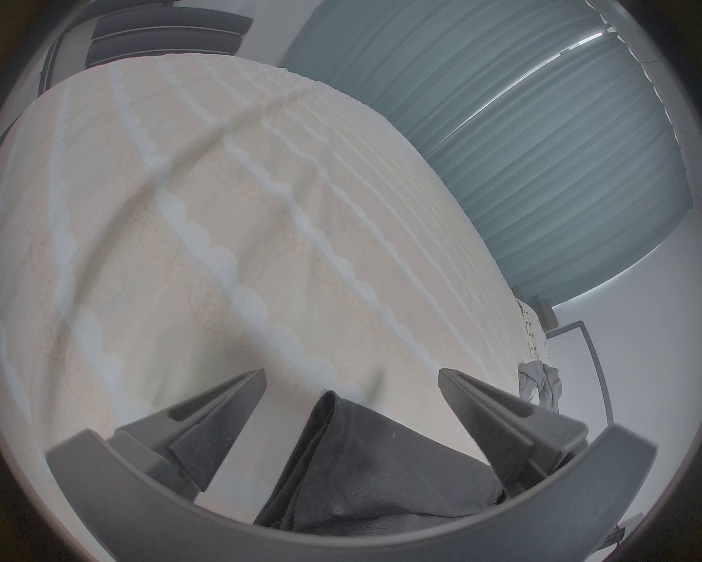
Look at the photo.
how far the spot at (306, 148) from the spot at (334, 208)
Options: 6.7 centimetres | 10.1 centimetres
10.1 centimetres
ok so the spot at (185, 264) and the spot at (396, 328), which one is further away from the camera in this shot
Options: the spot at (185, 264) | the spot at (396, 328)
the spot at (396, 328)
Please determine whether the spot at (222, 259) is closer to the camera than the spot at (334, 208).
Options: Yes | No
Yes
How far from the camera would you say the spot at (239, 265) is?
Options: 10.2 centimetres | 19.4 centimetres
10.2 centimetres
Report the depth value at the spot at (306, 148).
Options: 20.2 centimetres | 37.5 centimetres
20.2 centimetres
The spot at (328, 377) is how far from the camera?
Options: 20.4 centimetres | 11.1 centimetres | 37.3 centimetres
11.1 centimetres
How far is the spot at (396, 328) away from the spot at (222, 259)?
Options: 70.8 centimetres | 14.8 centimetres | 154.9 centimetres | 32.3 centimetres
14.8 centimetres
